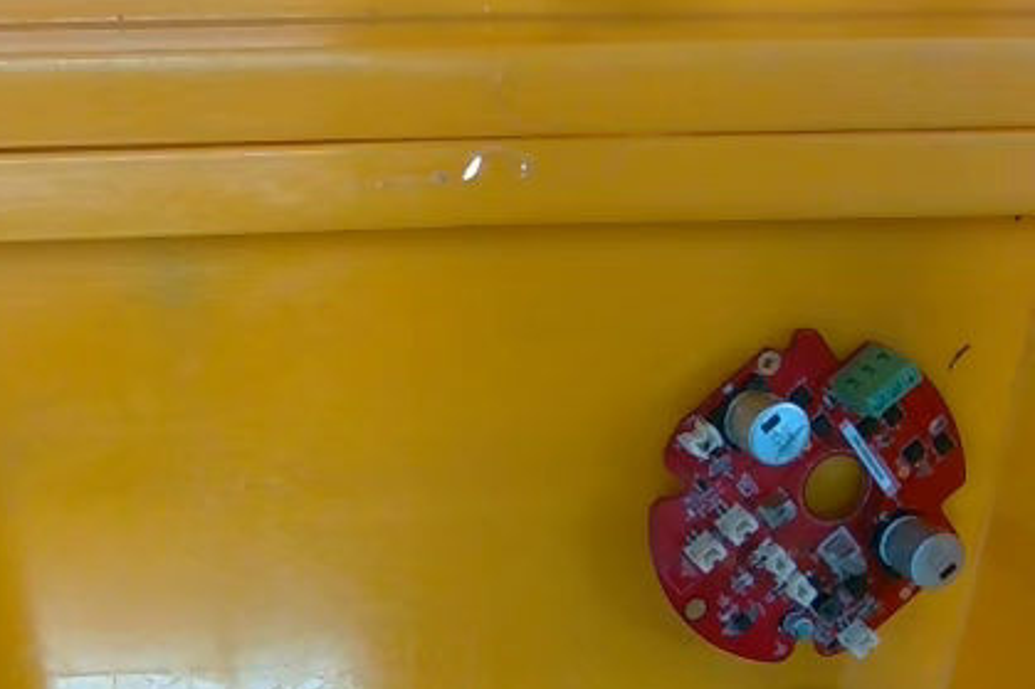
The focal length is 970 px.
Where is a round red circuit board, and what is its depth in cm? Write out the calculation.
Location: (757, 542)
Endpoints: (766, 659), (841, 360)
Span in the image = √((841 − 766)² + (659 − 360)²) = 308 px
True span ≈ 8.6 cm
Depth = focal length × true span / span in the image = 970 × 8.6 / 308 = 27.1 cm
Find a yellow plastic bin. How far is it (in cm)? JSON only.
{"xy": [268, 364], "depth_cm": 24.8}
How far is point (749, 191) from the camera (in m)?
0.174
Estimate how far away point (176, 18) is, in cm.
21.7
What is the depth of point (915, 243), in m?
0.244
